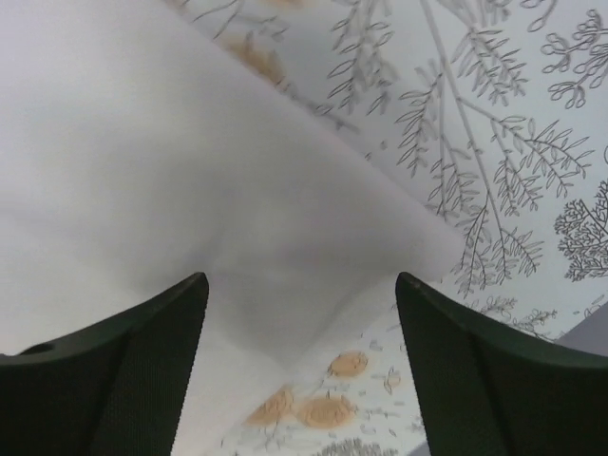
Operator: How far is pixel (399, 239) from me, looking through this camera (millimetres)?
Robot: 161 mm
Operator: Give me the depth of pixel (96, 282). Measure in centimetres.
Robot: 15.9 cm
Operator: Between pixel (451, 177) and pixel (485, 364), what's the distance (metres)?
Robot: 0.090 m
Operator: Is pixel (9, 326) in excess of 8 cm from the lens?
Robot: yes
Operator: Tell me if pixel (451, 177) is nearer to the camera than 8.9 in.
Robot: yes
